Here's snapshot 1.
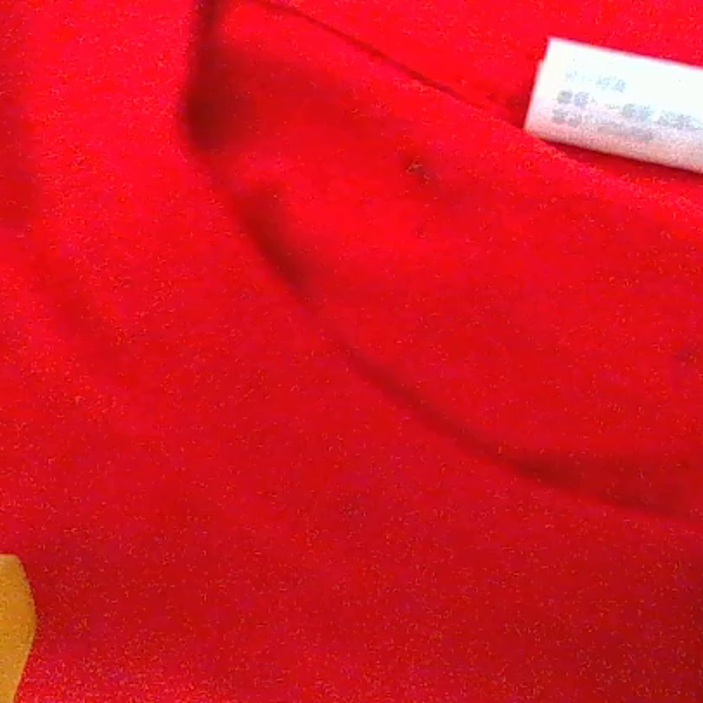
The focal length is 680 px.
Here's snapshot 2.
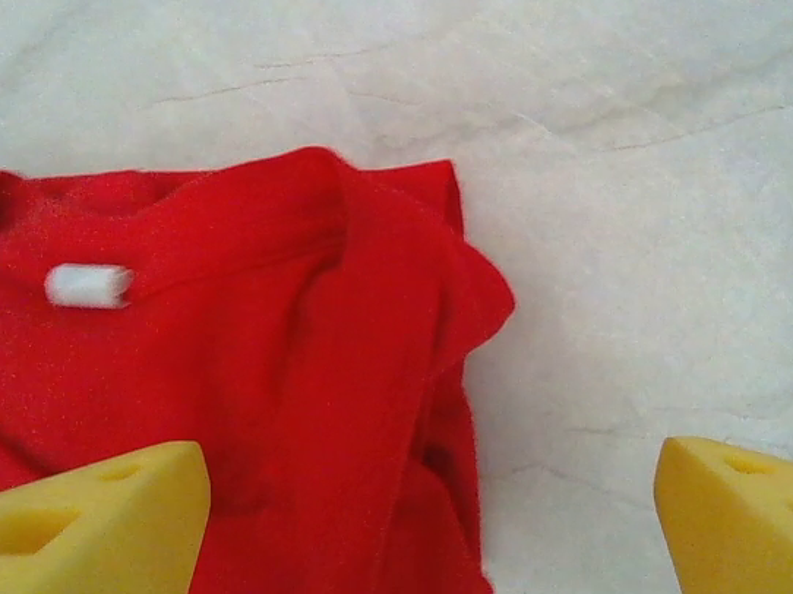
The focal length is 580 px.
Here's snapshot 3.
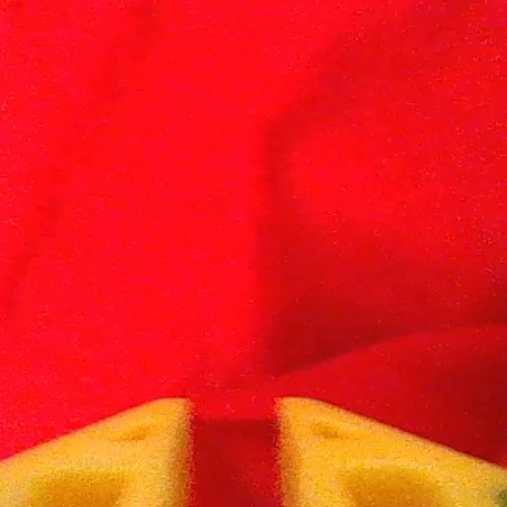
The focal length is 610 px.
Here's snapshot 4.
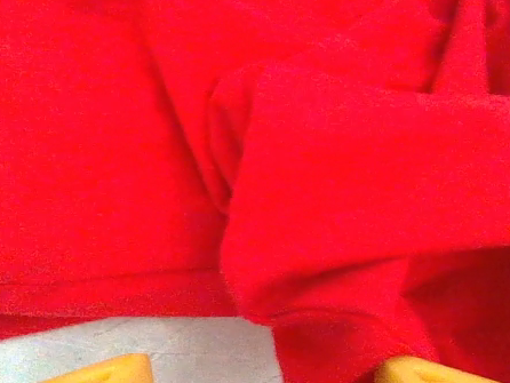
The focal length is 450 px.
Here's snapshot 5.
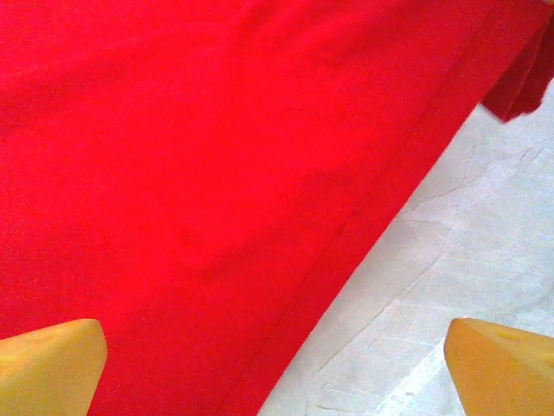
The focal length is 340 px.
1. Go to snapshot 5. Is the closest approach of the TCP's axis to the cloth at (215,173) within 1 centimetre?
No
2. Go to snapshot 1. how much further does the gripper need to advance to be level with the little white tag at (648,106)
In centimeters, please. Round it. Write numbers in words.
Three centimetres
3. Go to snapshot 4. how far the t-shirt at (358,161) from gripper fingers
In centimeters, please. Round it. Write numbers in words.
Six centimetres
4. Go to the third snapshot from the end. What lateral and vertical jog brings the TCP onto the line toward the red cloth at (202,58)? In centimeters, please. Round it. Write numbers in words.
Left one centimetre, up four centimetres
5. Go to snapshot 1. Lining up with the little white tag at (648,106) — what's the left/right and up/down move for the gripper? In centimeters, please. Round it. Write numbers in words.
Right four centimetres, up six centimetres
